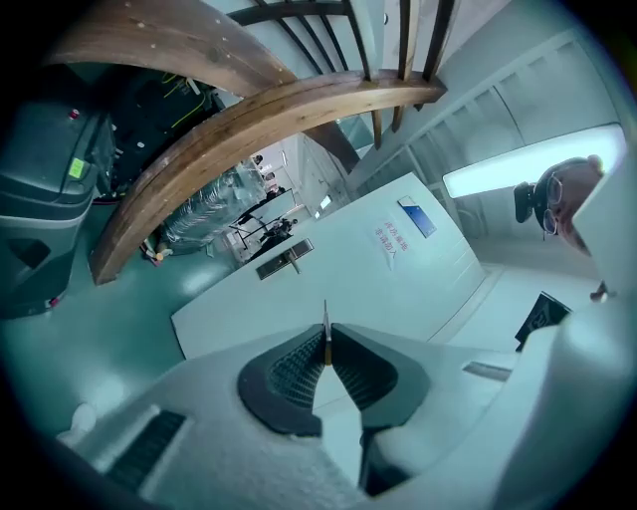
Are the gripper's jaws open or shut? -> Open at the near end
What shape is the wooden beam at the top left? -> It is curved like an arc.
Is the point at 327,338 nearer to the point the photo was taken from than the point at 199,239? -> yes
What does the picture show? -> A tilted fisheye view from a gripper shows a pale door with a handle and a sign, a curved wooden frame, and part of a person's face with glasses at the right.
So how far away from us is the point at 231,340 in this picture? -> around 699 mm
Give me the direct distance from the point at 327,338 to the point at 231,340. -> around 889 mm
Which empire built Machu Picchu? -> The Inca Empire built Machu Picchu.
